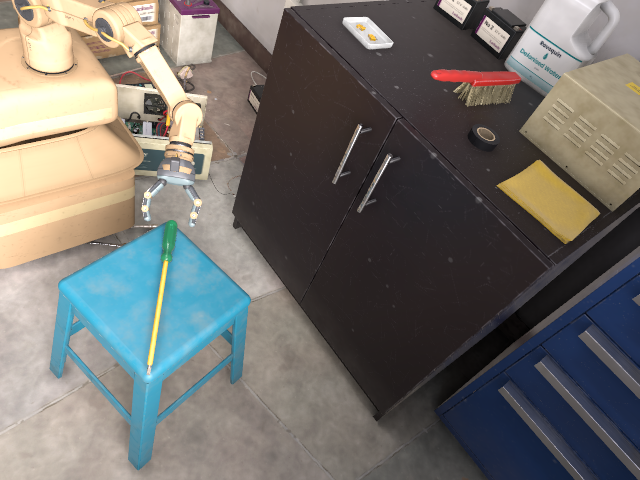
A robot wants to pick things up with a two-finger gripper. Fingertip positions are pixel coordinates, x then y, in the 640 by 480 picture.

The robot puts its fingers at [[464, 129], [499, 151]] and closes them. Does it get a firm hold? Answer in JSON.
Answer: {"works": true}

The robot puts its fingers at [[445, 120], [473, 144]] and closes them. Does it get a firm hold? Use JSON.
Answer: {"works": false, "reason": "finger_hits_object"}

